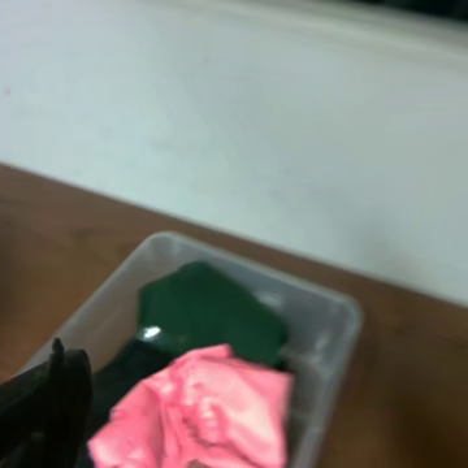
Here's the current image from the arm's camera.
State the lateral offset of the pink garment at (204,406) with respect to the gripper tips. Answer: 88 mm left
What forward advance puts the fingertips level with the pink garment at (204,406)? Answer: 217 mm
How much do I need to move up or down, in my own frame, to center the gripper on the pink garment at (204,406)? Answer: 240 mm down
